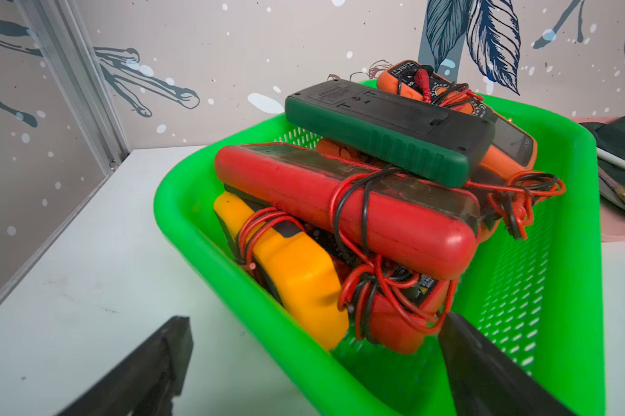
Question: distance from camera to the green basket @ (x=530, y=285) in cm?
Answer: Close to 15.6 centimetres.

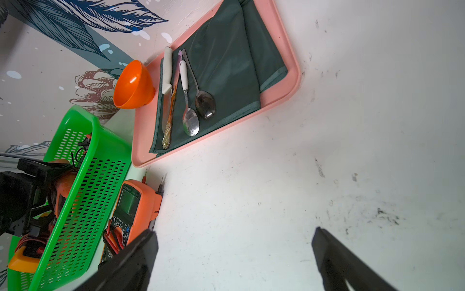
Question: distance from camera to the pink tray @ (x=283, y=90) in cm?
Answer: Close to 23.1 centimetres.

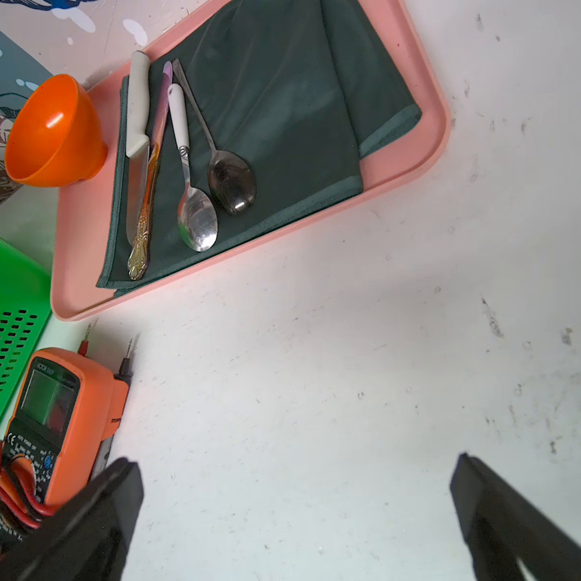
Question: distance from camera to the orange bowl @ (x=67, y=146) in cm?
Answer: Close to 30.5 centimetres.

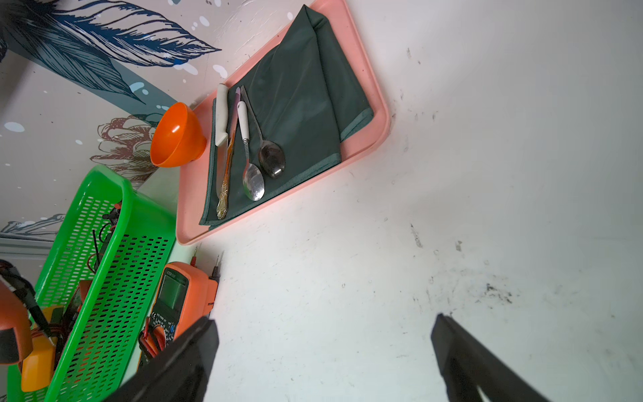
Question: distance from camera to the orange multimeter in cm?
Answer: Close to 28.3 centimetres.

